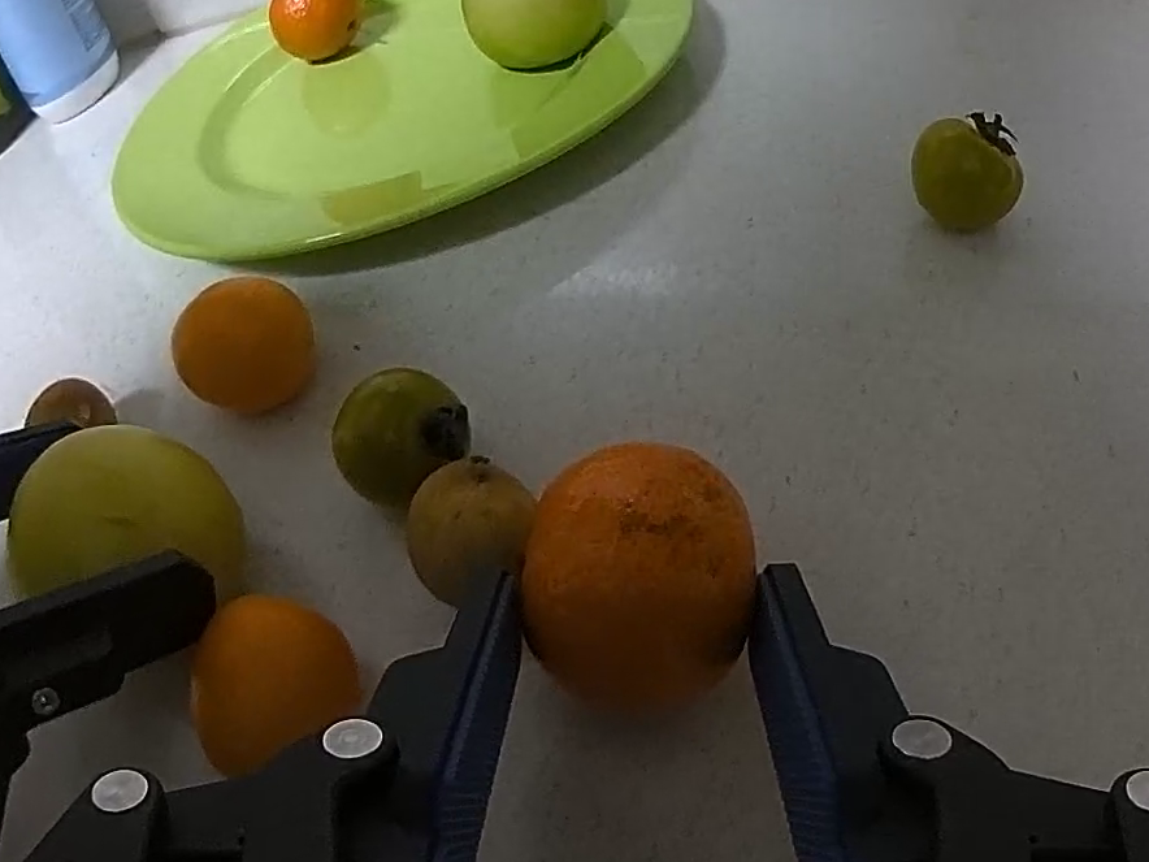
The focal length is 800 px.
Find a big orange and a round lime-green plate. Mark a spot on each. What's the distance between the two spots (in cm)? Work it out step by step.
Big orange: pixel (640, 542), depth ≈ 10.5 cm
Round lime-green plate: pixel (258, 148), depth ≈ 25.6 cm
Difference across the image ≈ 16.9 cm
Depth difference = 25.6 - 10.5 = 15.1 cm
Distance = √(difference across the image² + depth difference²) = √(16.9² + 15.1²) = 22.7 cm
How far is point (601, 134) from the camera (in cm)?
23.7
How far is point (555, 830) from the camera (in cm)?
11.8
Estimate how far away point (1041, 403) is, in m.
0.16
